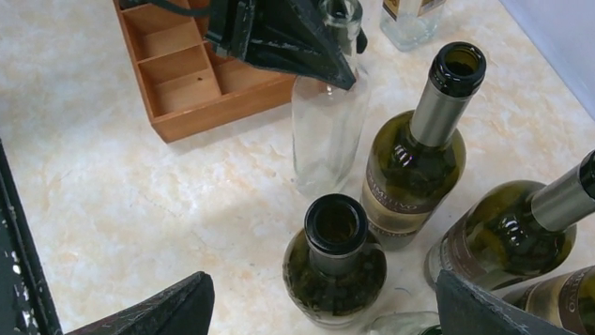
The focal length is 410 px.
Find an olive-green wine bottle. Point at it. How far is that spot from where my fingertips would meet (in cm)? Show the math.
Where the fingertips would meet: pixel (324, 280), depth ≈ 14.9 cm
Olive-green wine bottle: pixel (416, 158), depth ≈ 28.7 cm
Ahead = object depth − fingertip depth = 28.7 − 14.9 = 13.8 cm
Right of the fingertips ≈ 6.1 cm
Down from the fingertips ≈ -6.7 cm
Straight-line distance = √(ahead² + right² + down²) = √(13.8² + 6.1² + (-6.7)²) = 16.5 cm
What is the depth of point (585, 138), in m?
0.528
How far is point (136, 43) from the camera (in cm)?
53.4
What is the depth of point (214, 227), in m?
0.486
